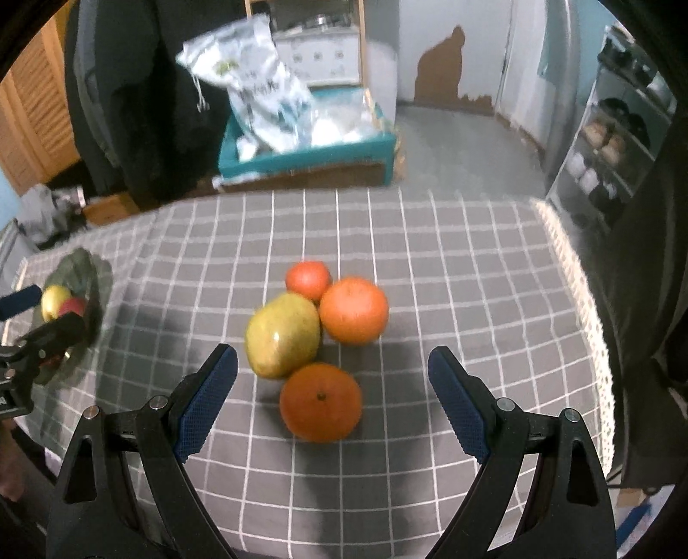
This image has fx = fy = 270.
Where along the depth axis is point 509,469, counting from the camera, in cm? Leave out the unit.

4.1

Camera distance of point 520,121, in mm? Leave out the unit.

1109

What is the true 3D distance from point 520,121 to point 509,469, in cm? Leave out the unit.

184.4

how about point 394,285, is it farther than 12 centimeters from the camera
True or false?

True.

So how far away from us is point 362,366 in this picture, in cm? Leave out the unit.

24.1

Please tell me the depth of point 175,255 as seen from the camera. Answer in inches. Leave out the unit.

12.0

